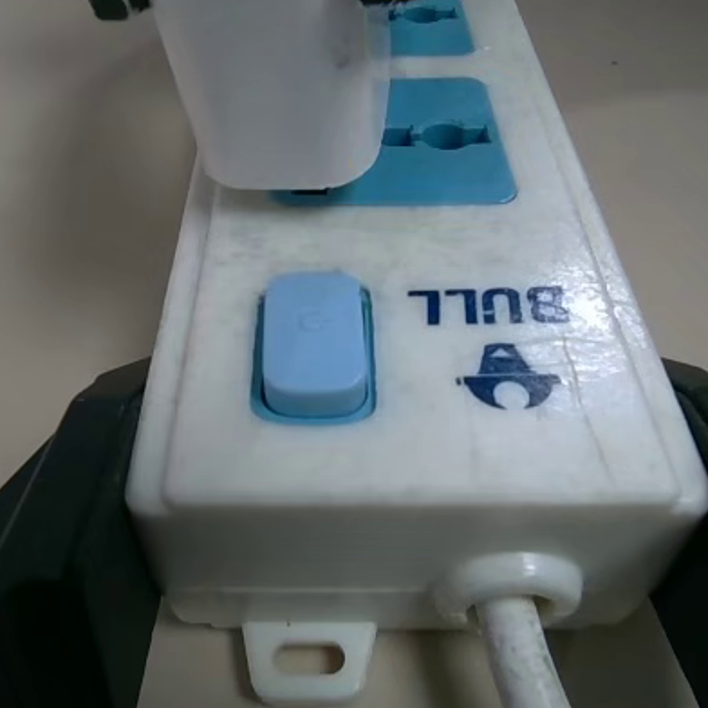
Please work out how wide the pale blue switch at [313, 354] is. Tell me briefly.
Somewhere near 11 millimetres.

